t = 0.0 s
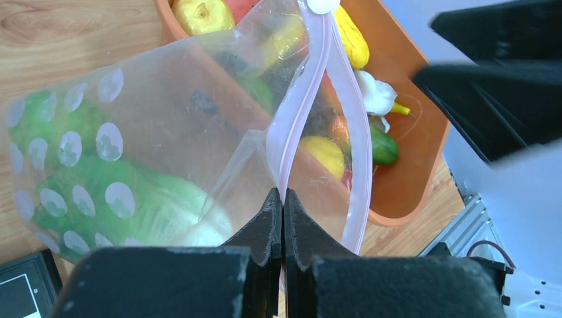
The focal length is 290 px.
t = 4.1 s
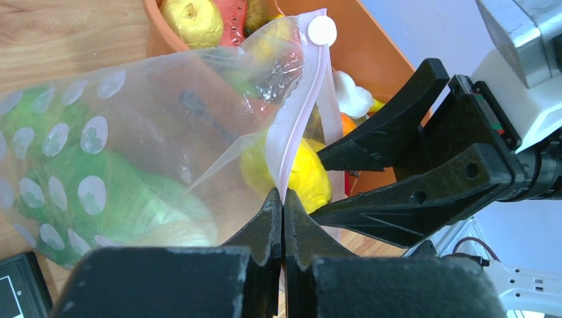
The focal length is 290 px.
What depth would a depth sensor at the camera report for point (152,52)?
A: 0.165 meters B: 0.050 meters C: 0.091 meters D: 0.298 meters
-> D
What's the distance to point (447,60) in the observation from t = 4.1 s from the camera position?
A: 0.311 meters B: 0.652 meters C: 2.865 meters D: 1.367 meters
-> B
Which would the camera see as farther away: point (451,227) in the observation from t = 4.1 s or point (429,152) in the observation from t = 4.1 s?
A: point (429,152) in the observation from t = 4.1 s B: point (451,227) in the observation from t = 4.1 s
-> B
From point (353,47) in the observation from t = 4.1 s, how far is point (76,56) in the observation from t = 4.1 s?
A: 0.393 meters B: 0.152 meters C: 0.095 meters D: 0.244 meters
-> A
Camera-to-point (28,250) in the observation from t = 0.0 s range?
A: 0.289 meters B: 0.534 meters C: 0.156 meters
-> A
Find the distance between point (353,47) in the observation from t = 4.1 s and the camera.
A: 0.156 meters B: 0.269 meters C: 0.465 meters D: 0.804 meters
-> C
